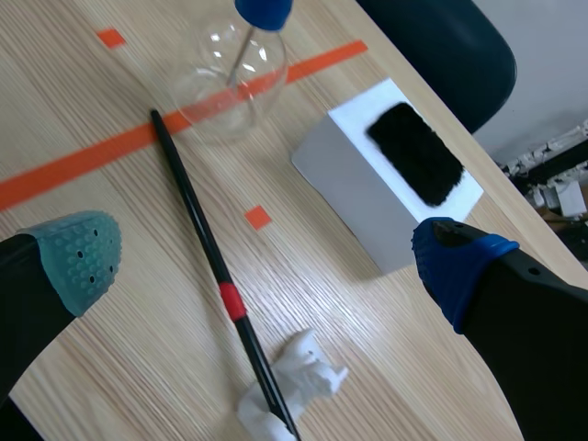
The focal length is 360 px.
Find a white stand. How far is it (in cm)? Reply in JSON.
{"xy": [305, 376], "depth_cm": 24.9}
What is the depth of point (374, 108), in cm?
33.7
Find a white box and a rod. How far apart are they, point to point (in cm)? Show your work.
White box: at (340, 160), depth ≈ 32.5 cm
Rod: at (231, 298), depth ≈ 25.9 cm
Difference in the image plane ≈ 13.9 cm
Depth difference = 32.5 - 25.9 = 6.6 cm
Straight-line distance = √(difference in the image plane² + depth difference²) = √(13.9² + 6.6²) = 15.4 cm
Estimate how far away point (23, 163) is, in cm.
25.6
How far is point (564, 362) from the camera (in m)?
0.063
